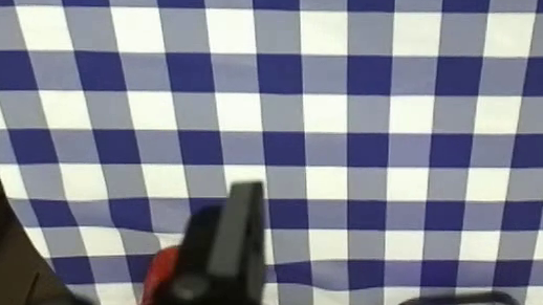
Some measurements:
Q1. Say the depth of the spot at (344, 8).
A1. ~64.3 centimeters.

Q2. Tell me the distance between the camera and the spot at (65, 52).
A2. ~69.1 centimeters.

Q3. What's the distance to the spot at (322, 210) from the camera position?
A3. ~78.6 centimeters.

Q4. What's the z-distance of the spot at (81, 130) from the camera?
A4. ~74.5 centimeters.

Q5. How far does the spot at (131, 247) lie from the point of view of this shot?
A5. ~83.4 centimeters.

